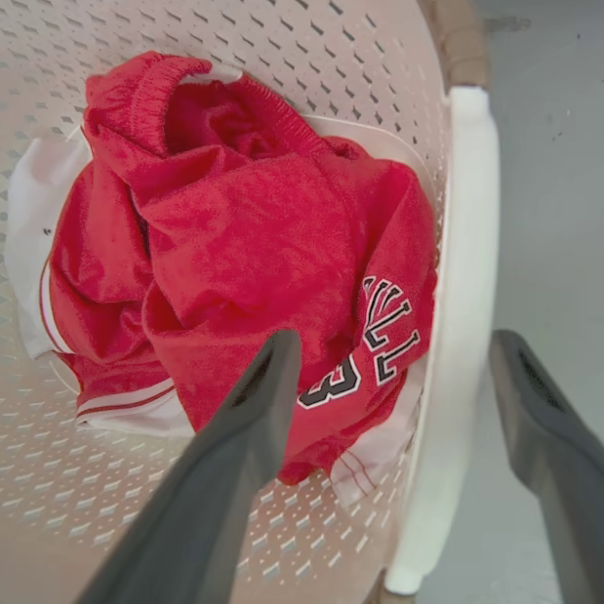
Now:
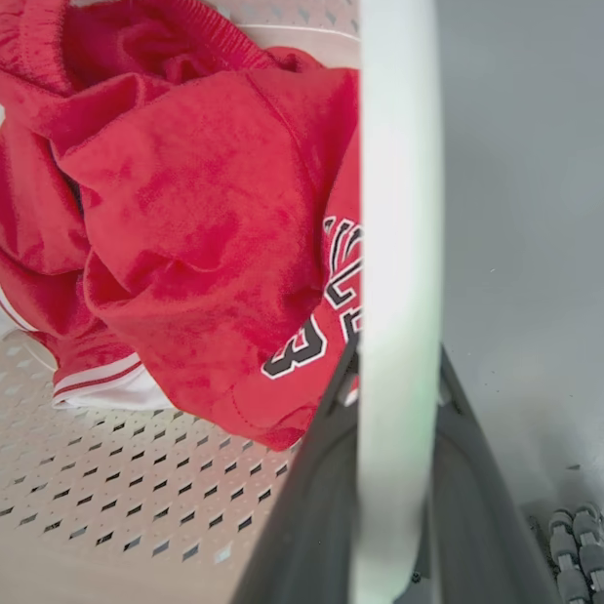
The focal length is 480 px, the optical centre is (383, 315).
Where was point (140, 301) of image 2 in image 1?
moved
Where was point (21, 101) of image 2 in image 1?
moved
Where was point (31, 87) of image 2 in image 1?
moved
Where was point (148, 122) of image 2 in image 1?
moved
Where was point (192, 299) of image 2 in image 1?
moved
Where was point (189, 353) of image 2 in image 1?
moved
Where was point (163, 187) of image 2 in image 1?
moved
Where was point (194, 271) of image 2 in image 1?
moved
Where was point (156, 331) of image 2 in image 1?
moved
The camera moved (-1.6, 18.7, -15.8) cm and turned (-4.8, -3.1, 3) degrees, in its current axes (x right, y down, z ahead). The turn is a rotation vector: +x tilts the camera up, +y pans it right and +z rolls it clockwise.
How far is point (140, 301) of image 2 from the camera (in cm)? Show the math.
Same point in image 1: it moved, so can't triangulate
Estimated depth ≈ 18.0 cm
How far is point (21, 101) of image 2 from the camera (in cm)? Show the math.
Same point in image 1: it moved, so can't triangulate
Estimated depth ≈ 18.1 cm
